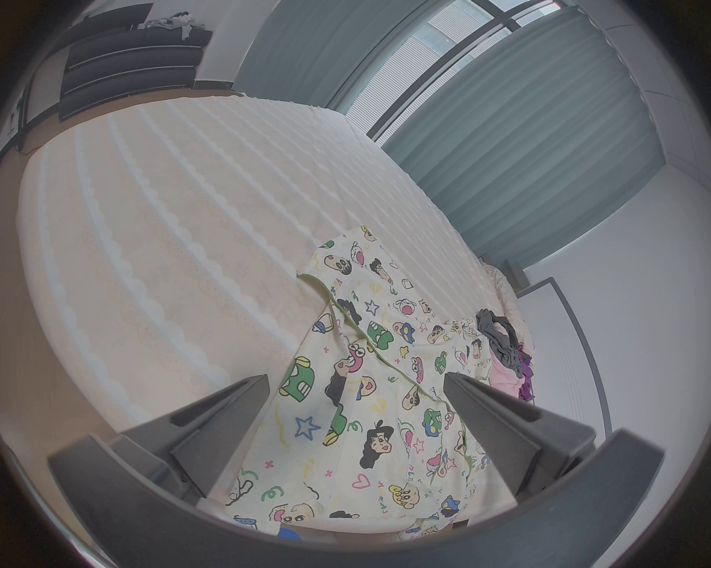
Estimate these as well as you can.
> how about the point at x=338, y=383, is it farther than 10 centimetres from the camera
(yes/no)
Yes
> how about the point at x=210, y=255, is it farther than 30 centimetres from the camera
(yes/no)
No
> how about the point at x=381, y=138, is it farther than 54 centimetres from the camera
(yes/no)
Yes
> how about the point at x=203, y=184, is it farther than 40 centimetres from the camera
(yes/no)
No
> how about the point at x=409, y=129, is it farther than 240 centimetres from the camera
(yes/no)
No
